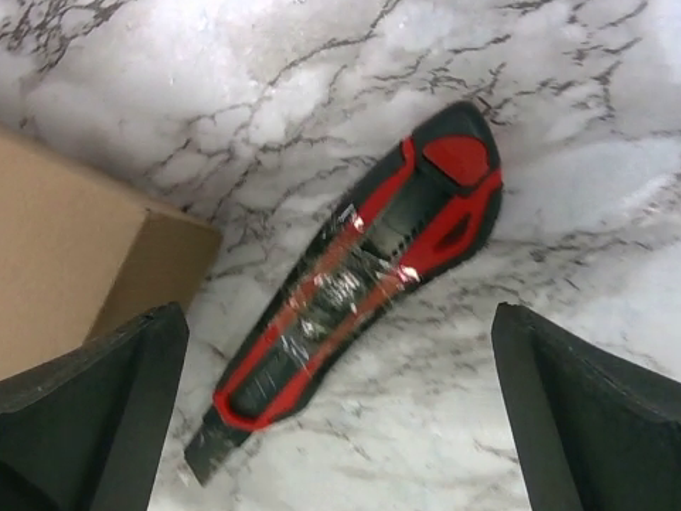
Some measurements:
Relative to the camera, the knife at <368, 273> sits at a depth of 6.7 in.
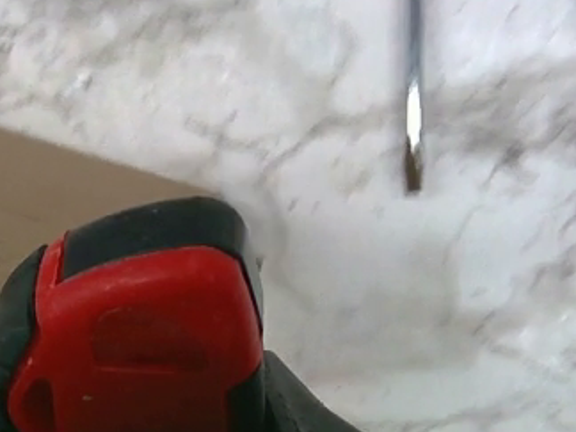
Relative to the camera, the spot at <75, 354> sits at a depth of 3.1 in.
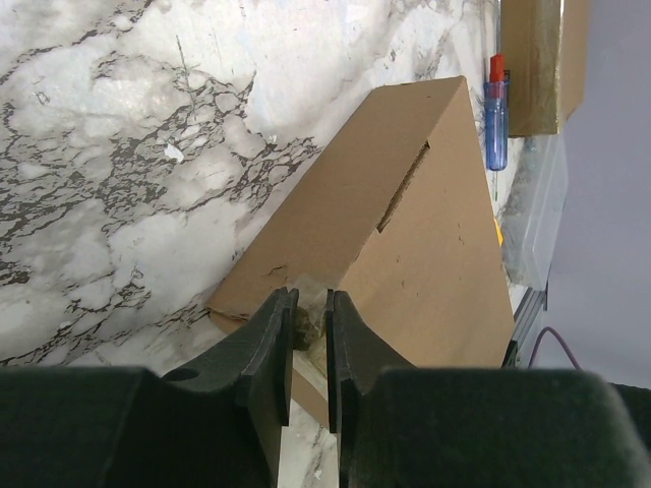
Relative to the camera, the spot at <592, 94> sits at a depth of 24.0 in.
